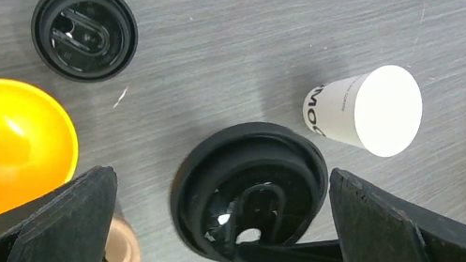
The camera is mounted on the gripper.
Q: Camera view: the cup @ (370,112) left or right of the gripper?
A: right
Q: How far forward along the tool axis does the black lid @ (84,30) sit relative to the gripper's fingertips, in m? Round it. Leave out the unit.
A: 0.18
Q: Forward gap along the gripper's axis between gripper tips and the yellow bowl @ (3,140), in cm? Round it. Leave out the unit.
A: 11
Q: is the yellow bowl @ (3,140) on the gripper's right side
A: nope
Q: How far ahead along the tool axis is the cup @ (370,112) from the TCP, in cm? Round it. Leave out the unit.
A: 15
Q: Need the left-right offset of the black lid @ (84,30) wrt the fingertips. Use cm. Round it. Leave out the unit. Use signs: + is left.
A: +12
